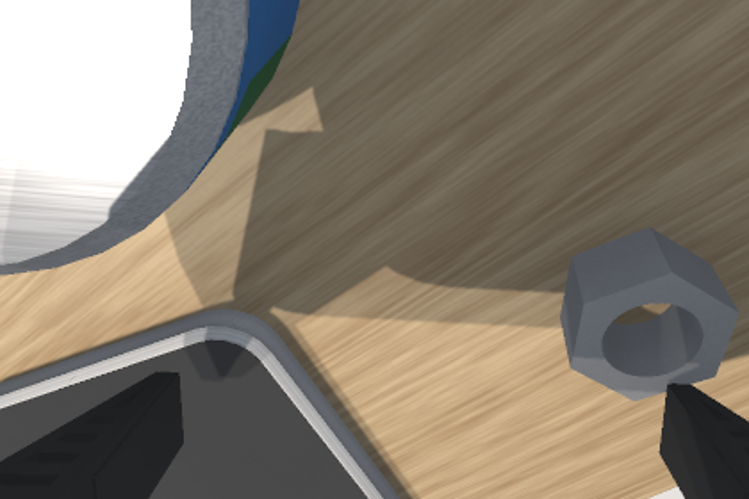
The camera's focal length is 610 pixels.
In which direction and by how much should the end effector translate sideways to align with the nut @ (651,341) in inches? Right: 1.7 inches.
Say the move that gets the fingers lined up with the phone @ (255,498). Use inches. Left: 1.5 inches, then down: 1.4 inches.
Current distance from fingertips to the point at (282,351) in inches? 1.3 inches.
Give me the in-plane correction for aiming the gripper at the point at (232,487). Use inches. Left: 1.7 inches, then down: 1.3 inches.
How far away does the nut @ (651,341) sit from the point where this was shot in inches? 4.5 inches.
